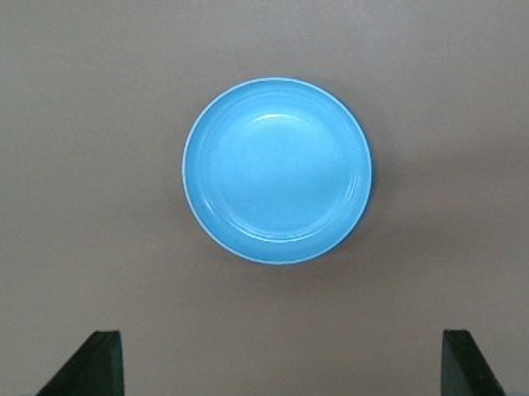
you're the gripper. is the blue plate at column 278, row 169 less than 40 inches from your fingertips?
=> yes
